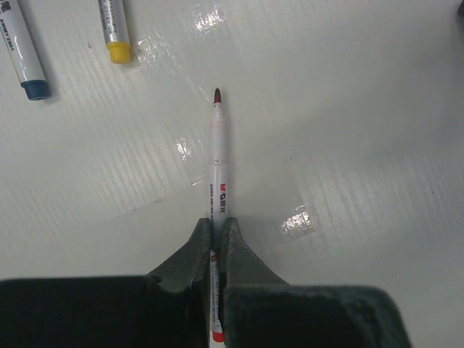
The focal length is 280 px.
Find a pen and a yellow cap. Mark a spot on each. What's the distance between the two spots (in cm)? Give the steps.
Pen: at (112, 14), depth ≈ 12.7 cm
Yellow cap: at (119, 50), depth ≈ 12.9 cm
Gap across the image ≈ 1.6 cm
Depth gap = 12.9 − 12.7 = 0.2 cm
Total distance = √(gap across the image² + depth gap²) = √(1.6² + 0.2²) = 1.6 cm
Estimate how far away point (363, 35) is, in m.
0.130
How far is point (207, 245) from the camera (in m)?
0.106
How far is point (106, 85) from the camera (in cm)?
13.9
